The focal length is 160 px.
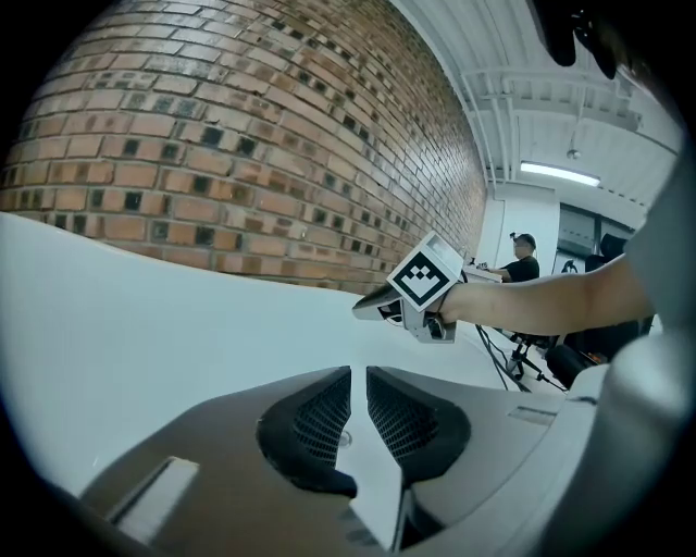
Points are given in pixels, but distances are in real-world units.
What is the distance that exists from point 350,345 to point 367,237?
419mm

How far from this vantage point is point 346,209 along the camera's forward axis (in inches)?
21.82

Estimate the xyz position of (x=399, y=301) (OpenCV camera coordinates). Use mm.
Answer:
(73, 33, 236)

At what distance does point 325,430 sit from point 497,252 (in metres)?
3.449

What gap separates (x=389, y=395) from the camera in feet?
0.253

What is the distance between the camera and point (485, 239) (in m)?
2.446

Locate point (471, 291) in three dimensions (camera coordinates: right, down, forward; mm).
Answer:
(165, 16, 194)

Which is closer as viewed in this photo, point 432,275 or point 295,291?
point 432,275

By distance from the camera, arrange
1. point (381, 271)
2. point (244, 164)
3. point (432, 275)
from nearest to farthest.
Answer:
point (432, 275)
point (244, 164)
point (381, 271)

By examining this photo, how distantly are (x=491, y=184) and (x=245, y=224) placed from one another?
398.3 cm

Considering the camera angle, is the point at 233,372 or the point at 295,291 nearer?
the point at 233,372

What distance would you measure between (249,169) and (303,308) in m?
0.413

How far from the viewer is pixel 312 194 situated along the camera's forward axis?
45.9 cm

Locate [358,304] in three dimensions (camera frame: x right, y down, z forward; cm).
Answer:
(1.5, 4.6, 30.4)

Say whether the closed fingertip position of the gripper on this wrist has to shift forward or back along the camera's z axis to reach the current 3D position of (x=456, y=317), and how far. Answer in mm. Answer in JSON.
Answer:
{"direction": "forward", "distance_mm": 101}

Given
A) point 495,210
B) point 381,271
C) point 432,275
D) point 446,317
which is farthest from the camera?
point 495,210

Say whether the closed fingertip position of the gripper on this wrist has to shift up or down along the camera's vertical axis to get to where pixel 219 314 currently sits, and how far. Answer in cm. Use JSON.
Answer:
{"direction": "down", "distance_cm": 3.1}

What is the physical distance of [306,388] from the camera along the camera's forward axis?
0.235ft

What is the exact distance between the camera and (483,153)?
5.649 feet

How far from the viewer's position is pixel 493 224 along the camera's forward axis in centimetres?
237.0

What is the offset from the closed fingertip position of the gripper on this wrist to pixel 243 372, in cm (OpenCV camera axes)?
(-25.9, 16.5, 20.5)

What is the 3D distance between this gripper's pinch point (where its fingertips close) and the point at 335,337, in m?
0.465

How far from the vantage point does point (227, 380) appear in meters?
0.275

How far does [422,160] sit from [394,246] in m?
0.545

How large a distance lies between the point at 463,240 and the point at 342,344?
6.268 ft

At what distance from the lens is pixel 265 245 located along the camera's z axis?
0.419 metres

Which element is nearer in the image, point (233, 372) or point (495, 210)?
point (233, 372)
